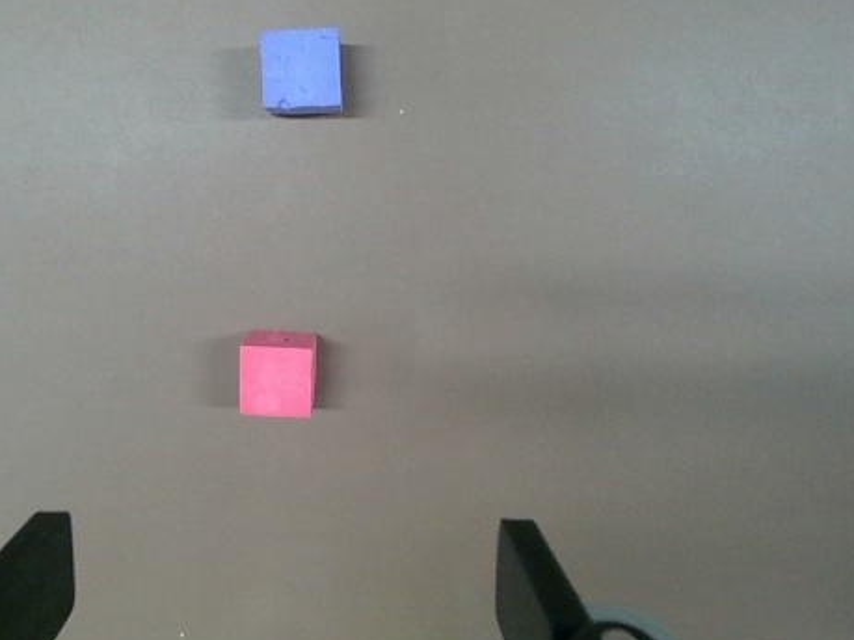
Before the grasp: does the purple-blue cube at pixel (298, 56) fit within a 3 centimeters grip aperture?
no
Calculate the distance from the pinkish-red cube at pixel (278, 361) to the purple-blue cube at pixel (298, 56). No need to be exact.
24 centimeters
